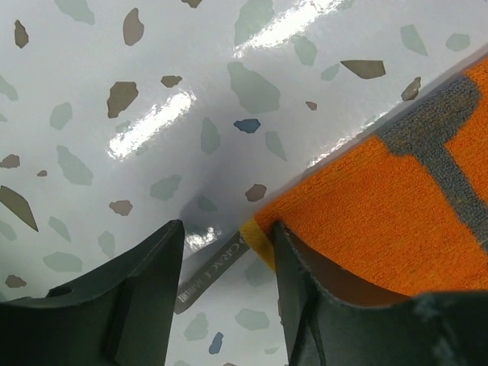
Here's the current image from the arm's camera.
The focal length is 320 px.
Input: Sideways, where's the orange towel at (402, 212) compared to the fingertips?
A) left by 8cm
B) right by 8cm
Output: B)
